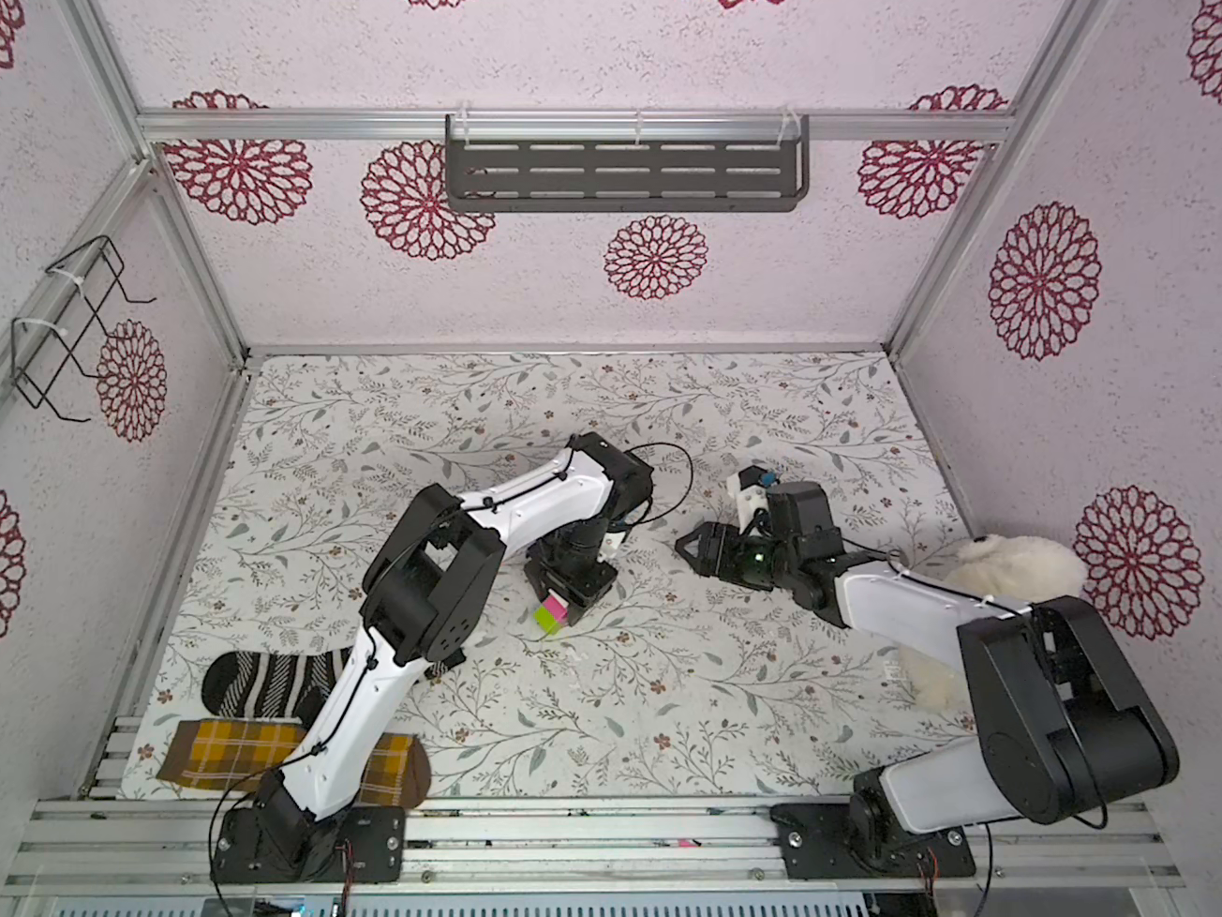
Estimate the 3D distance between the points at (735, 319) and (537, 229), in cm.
40.5
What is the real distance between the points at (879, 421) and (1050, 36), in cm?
55.9
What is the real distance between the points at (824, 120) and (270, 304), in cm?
91.2
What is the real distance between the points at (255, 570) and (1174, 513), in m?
1.10
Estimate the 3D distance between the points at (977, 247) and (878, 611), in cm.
72.9
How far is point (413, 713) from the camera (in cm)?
84.8
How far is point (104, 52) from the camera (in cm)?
85.9
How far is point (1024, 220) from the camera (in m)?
0.97
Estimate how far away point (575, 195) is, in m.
0.95
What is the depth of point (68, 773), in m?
0.85
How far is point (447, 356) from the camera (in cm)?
123.3
